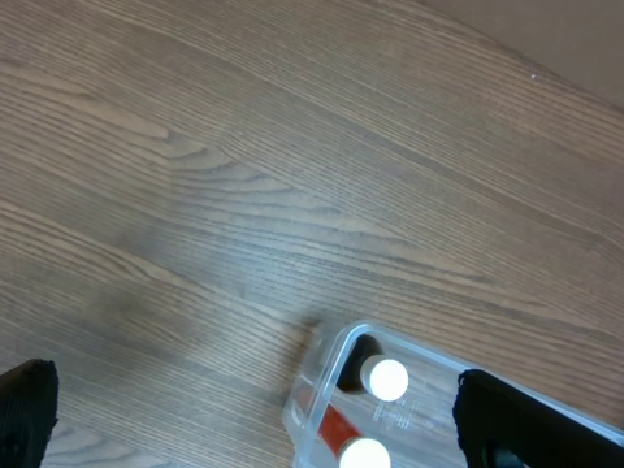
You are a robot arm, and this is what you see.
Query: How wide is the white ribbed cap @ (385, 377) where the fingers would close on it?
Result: approx. 0.033 m
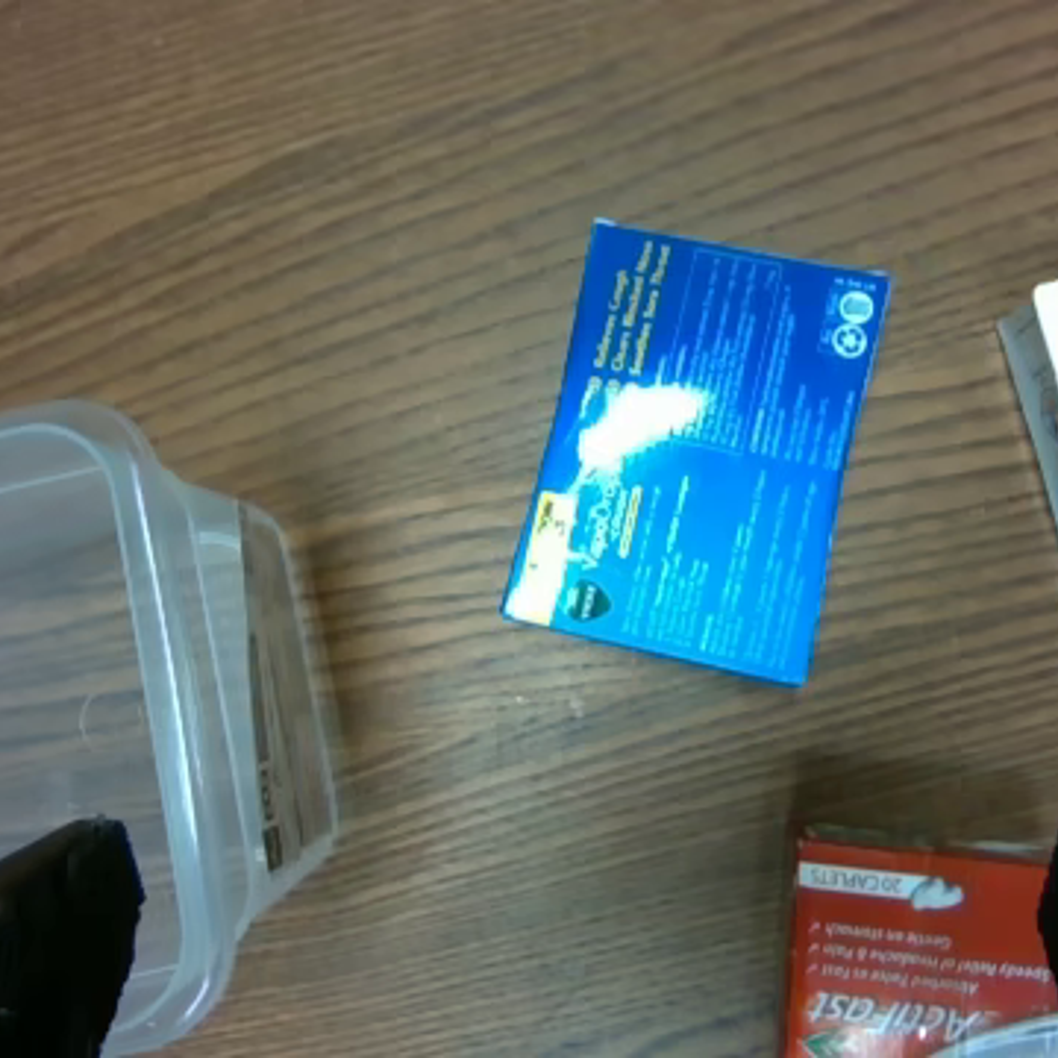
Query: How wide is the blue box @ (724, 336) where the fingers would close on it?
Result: approx. 0.076 m
